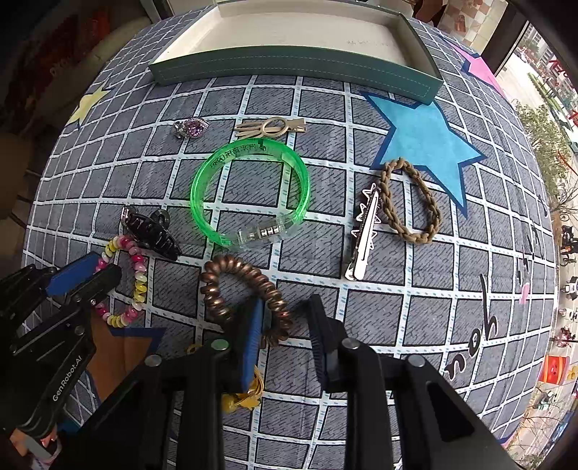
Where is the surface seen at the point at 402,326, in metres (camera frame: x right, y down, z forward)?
(0.077, 0.051, 0.122)

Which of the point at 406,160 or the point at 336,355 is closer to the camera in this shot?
the point at 336,355

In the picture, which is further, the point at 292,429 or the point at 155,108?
the point at 155,108

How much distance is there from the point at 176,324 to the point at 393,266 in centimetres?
14.8

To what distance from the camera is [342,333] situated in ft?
0.293

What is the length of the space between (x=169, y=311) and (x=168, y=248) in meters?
0.043

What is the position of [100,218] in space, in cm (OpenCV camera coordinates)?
(-16.5, -2.6, 15.1)

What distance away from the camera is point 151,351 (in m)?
0.129

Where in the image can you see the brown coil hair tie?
(258, 281)

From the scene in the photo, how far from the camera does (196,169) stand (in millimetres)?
150

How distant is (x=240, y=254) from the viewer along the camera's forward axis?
0.447 feet

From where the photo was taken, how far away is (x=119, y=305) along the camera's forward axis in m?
0.136

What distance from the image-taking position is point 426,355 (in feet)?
0.380

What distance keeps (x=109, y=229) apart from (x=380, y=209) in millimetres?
214

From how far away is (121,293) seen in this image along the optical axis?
0.452 feet

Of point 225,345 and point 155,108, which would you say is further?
point 155,108

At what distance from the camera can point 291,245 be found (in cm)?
13.5

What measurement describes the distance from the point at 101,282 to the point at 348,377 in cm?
16.0
